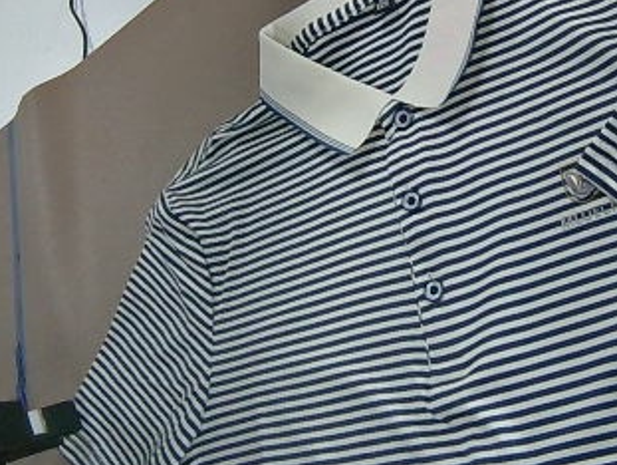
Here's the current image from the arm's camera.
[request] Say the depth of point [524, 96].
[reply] I'd say 462 mm.
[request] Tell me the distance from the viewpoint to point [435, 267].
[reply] 481 mm or so.
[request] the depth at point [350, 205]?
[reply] Looks like 534 mm.
